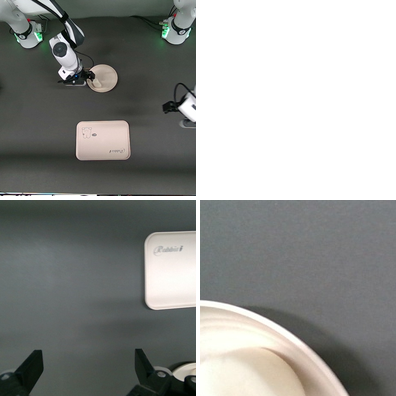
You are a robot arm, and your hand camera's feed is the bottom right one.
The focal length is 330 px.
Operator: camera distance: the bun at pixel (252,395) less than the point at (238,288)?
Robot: Yes.
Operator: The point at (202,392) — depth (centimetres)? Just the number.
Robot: 19.5
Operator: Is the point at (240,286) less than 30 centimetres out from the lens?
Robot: Yes.
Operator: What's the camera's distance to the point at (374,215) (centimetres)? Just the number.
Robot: 17.9
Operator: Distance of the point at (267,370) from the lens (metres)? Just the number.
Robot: 0.193
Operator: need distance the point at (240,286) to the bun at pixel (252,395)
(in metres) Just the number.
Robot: 0.068
